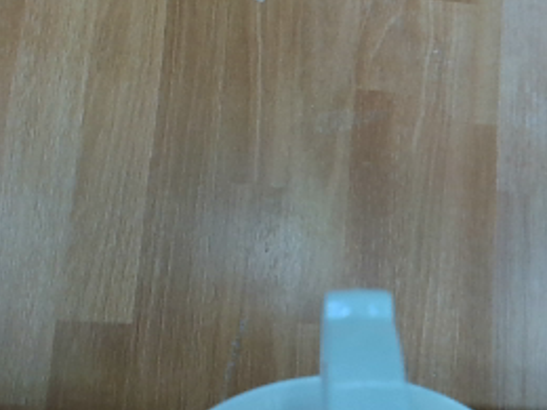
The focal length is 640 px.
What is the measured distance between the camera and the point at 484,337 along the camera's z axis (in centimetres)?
26.6

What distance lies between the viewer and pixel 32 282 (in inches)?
9.70

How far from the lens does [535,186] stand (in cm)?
27.9

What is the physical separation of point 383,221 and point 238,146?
6.8cm

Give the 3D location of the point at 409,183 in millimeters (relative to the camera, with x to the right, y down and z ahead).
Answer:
(58, -9, 272)

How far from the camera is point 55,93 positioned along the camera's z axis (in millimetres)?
258

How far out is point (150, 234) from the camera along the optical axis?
0.835ft

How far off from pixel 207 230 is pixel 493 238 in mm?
122

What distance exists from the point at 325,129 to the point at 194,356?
0.106m

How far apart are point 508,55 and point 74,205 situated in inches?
7.74

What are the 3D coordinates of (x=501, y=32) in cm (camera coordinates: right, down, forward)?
(10.3, -7.8, 28.8)

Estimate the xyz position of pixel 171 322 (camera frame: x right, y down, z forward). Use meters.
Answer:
(-0.039, 0.045, 0.251)

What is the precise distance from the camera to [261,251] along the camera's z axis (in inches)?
10.21

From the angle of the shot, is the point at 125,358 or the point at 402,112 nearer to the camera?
the point at 125,358

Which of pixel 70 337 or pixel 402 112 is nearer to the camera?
pixel 70 337

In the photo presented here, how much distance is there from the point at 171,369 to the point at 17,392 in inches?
2.15

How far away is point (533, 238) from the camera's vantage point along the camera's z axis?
0.903 ft

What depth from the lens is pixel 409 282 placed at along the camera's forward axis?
0.870ft

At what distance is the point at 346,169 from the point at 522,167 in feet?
0.263

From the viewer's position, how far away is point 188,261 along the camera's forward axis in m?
0.255
